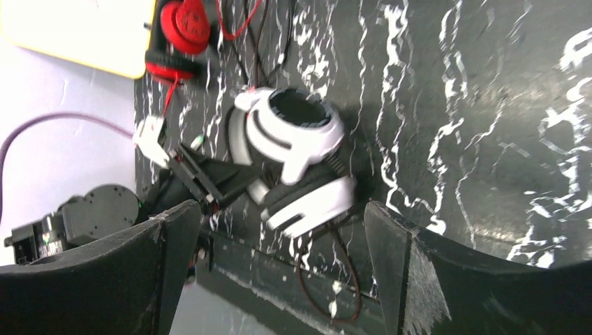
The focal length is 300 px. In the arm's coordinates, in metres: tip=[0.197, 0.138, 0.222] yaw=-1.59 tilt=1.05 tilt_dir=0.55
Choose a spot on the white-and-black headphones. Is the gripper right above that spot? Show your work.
White-and-black headphones: at (290, 125)
Going straight down, the gripper lands at: (430, 179)
Error right in the image ~ -0.077 m
Error up in the image ~ 0.051 m
Image right, in the arm's axes = (cos(yaw), sin(yaw)) = (cos(-1.59), sin(-1.59)) = (-0.019, -1.000)
Image up, in the arm's axes = (-sin(yaw), cos(yaw)) = (1.000, -0.019)
Move = error right * image right + error up * image up = -0.077 * (-0.019, -1.000) + 0.051 * (1.000, -0.019) = (0.052, 0.076) m
Target = tip + move = (0.197, 0.138) + (0.052, 0.076) = (0.249, 0.214) m
Distance to move = sqrt(0.052**2 + 0.076**2) = 0.092 m
Lined up (within 0.02 m)? 0.092 >= 0.02, so no
